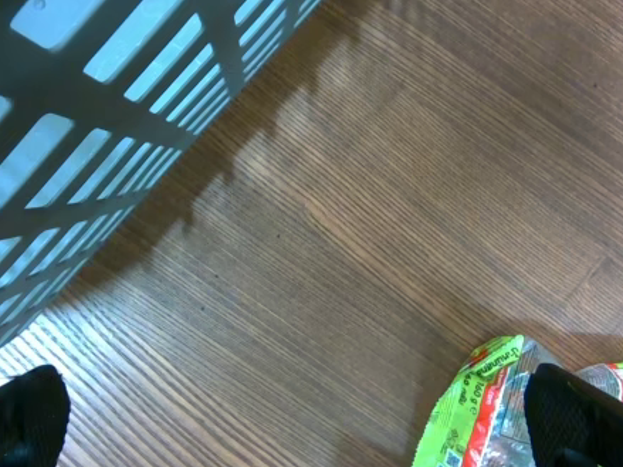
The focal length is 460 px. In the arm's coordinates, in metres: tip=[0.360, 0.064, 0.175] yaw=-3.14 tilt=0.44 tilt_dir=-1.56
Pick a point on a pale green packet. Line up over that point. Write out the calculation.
Pale green packet: at (473, 446)
Where the gripper would land: (298, 277)
Gap right in the image ≈ 0.099 m
Gap up in the image ≈ -0.090 m
Image right, in the arm's axes = (cos(yaw), sin(yaw)) = (cos(-3.14), sin(-3.14)) = (-1.000, -0.002)
Image up, in the arm's axes = (-sin(yaw), cos(yaw)) = (0.002, -1.000)
Move = gap right * image right + gap up * image up = 0.099 * (-1.000, -0.002) + (-0.090) * (0.002, -1.000) = (-0.099, 0.090) m
New position = tip + move = (0.360, 0.064) + (-0.099, 0.090) = (0.261, 0.154) m
Distance to move = sqrt((-0.099)^2 + 0.090^2) = 0.134 m
Lined up to begin with (within 0.02 m)? 0.134 >= 0.02, so no
